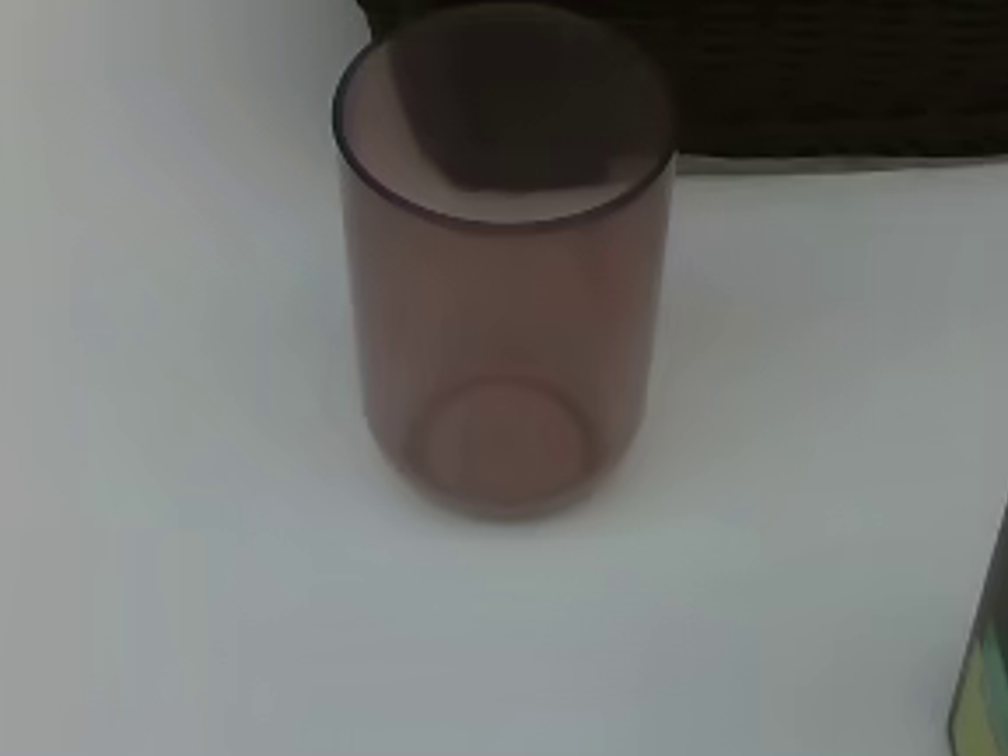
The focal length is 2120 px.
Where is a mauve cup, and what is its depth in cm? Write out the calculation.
Position in the image: (502, 131)
Edges: (493, 8), (543, 513)
Apparent size = √((543 - 493)² + (513 - 8)²) = 507 px
True size ≈ 10.9 cm
Depth = focal length × true size / apparent size = 2120 × 10.9 / 507 = 45.6 cm
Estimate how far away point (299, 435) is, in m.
0.487
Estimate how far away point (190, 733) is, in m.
0.435
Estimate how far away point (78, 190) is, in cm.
53.5
